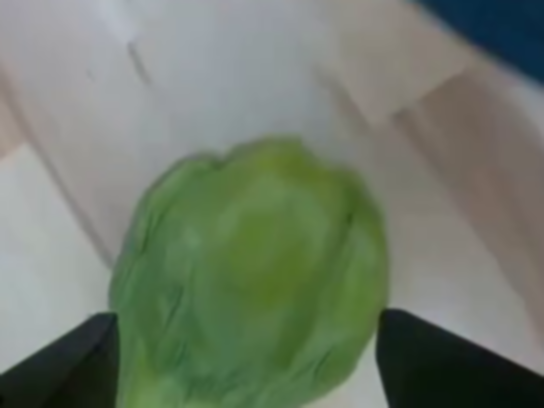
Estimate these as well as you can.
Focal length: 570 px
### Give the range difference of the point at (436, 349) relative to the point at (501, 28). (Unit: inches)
-2.9 in

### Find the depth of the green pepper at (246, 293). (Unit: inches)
4.7 in

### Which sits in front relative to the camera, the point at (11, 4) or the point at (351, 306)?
the point at (351, 306)

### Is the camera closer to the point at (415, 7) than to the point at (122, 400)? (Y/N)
N

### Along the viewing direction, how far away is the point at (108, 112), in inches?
7.0 in

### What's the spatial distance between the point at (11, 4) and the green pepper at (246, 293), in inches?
5.1 in

